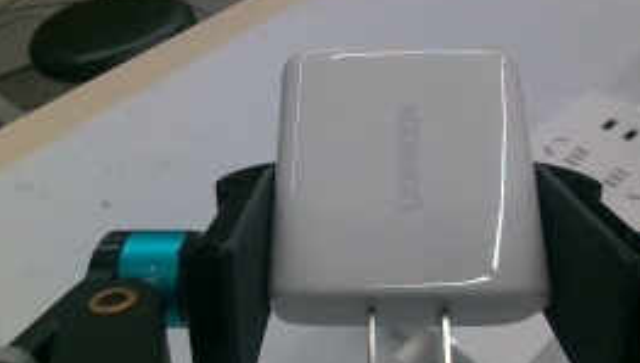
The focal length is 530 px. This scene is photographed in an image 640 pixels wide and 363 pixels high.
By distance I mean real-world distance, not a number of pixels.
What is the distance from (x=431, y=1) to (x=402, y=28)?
6.0 centimetres

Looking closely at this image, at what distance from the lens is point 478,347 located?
0.22m

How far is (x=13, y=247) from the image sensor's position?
33.0 centimetres

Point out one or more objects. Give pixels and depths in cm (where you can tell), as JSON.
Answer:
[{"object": "white UGREEN charger", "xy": [405, 191]}, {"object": "strip", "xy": [629, 152], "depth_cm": 29.7}]

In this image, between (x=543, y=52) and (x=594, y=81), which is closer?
(x=594, y=81)

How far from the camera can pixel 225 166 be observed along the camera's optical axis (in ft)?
1.19

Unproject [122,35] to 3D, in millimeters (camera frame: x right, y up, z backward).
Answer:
(-362, 269, -1010)

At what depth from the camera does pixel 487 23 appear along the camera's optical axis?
0.47 meters

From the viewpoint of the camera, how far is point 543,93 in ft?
1.29

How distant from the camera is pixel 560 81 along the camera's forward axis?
0.40 meters

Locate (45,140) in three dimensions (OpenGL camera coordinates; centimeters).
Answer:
(-20.5, 3.1, -41.1)

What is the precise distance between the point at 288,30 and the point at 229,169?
7.47 inches

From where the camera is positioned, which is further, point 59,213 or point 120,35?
point 120,35

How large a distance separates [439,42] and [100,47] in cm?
73.1

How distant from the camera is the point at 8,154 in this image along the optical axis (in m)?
0.40

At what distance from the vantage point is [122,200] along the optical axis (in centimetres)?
35.1

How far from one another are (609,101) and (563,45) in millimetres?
125

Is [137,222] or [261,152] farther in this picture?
[261,152]
